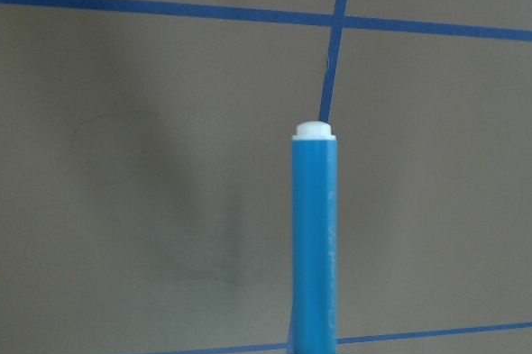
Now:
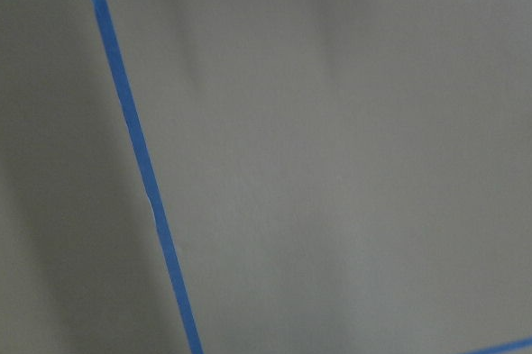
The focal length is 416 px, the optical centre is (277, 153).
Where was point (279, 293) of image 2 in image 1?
[367, 267]
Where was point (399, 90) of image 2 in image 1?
[497, 149]
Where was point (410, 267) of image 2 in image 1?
[455, 264]
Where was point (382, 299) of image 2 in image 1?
[430, 281]
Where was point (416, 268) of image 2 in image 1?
[458, 265]
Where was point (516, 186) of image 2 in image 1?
out of view
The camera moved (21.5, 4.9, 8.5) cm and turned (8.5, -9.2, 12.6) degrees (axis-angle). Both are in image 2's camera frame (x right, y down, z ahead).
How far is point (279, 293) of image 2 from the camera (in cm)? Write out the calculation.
Same point in image 1: (367, 267)
Lens distortion: small
Without the rotation = (367, 267) rotated by (-8.5, 9.2, -12.6) degrees = (480, 312)
Disparity in x = 480 - 279 = 201 px
Pixels from centre = 480 - 277 = 203 px
Depth = (focal length · move right - pixels from centre · move ahead) / disparity = (416 · 21.5 - 203 · 8.5) / 201 = (8944 - 1725.5) / 201 = 7218.5 / 201 = 35.9 cm
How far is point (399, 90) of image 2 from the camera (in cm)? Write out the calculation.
Same point in image 1: (497, 149)
Lens distortion: small
Without the rotation = (497, 149) rotated by (-8.5, 9.2, -12.6) degrees = (591, 152)
Disparity in x = 591 - 399 = 192 px
Pixels from centre = 591 - 277 = 314 px
Depth = (focal length · move right - pixels from centre · move ahead) / disparity = (416 · 21.5 - 314 · 8.5) / 192 = (8944 - 2669) / 192 = 6275 / 192 = 32.7 cm
